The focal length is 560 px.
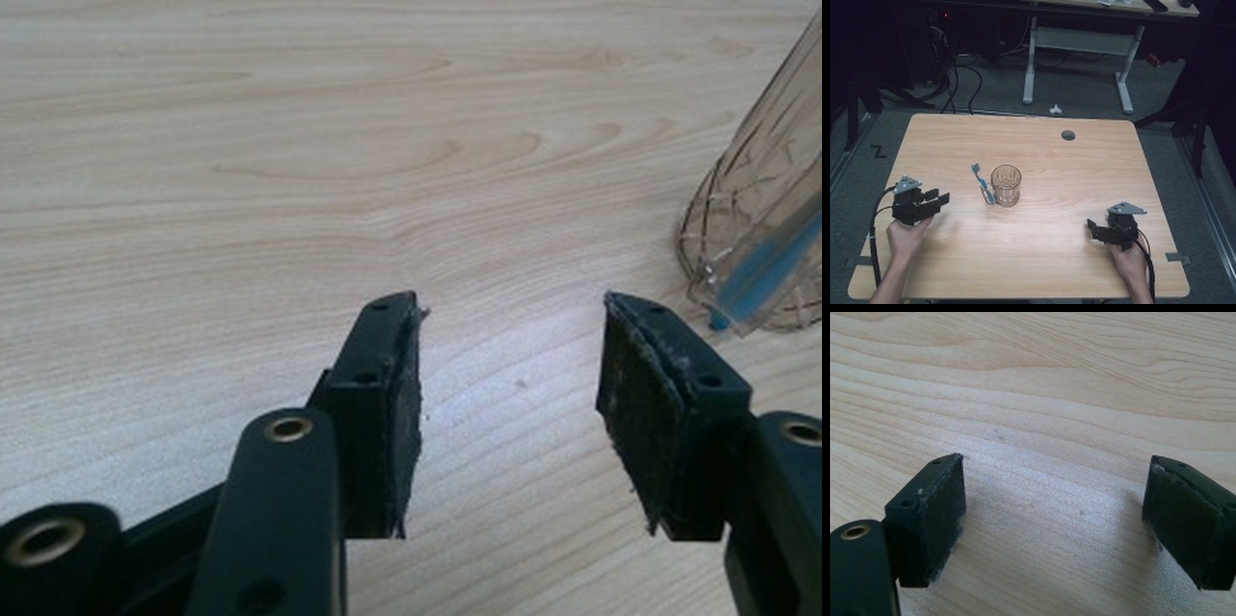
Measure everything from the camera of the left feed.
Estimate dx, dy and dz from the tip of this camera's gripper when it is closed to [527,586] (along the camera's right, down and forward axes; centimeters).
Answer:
(1.1, 6.4, 2.8)

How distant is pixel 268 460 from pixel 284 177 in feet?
0.538

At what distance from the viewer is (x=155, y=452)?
14.7 cm

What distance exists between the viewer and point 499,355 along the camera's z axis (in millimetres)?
181

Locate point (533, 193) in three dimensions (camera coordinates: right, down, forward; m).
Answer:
(0.052, -0.048, 0.231)

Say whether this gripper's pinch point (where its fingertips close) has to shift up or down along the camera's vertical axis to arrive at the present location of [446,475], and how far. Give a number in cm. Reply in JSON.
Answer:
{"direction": "down", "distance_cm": 3.9}

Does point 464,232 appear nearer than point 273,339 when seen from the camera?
No

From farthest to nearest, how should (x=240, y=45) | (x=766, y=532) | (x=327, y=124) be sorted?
1. (x=240, y=45)
2. (x=327, y=124)
3. (x=766, y=532)

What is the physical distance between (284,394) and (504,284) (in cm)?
8.6

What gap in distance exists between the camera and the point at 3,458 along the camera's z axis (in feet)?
0.464

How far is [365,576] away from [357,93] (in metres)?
0.199

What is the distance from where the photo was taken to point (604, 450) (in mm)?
166

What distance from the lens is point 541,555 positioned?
14.5 cm

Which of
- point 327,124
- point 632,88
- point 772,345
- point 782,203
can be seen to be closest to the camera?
point 782,203

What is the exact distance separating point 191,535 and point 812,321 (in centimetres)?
22.7

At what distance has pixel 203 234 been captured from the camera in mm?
191

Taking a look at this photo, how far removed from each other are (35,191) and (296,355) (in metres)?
0.105

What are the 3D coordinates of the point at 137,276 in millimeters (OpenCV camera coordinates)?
(-83, -10, 178)

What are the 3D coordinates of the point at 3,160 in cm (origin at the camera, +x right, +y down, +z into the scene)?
(-13.5, -4.9, 19.7)

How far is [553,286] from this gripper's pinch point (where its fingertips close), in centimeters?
9.7

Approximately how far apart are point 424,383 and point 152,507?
77 millimetres

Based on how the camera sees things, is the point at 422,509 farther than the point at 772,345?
No

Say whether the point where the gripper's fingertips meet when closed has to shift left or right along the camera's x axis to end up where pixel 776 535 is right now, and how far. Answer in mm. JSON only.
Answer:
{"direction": "right", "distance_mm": 21}

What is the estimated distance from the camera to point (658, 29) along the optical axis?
1.142ft

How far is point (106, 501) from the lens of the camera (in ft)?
0.455

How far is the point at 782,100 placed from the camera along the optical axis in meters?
0.167

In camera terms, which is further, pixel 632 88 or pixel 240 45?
pixel 632 88
